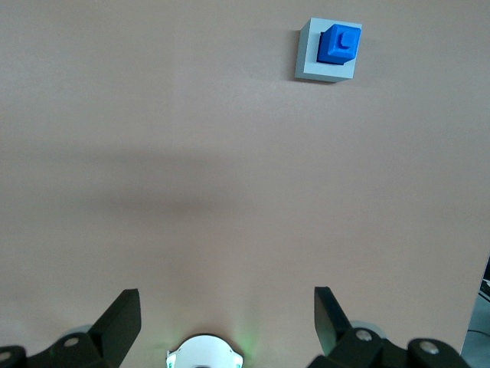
The blue block at pixel [339, 42] — left of the gripper or not? (Y/N) -> N
From the camera, how far is the blue block at pixel [339, 42]? [cm] Number only. -> 45
Identify whether the end effector should move up or down in the wrist image to point at the blue block at pixel [339, 42]. -> up
